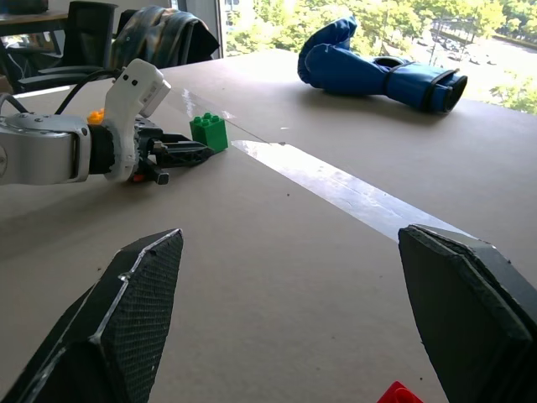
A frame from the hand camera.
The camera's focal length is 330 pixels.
| required jaw opening for the green cube located at x=207, y=128 | 4 centimetres |
| depth to the green cube located at x=207, y=128 | 38 centimetres |
